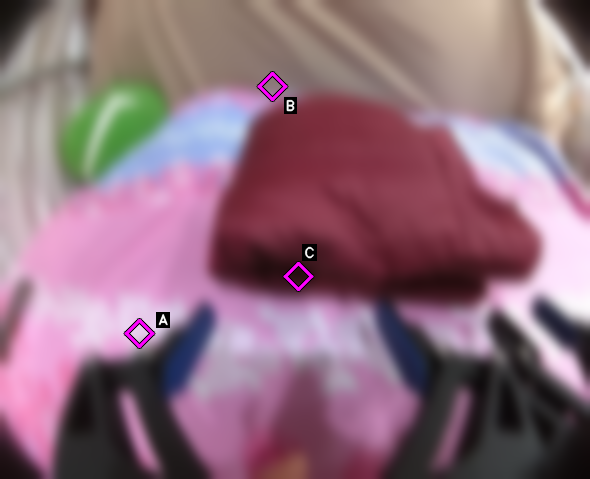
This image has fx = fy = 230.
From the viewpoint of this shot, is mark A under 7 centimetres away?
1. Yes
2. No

2.

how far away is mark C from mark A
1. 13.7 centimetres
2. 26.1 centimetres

1.

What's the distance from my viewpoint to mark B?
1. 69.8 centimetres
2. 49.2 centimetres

2.

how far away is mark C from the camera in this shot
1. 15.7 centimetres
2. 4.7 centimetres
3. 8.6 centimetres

1.

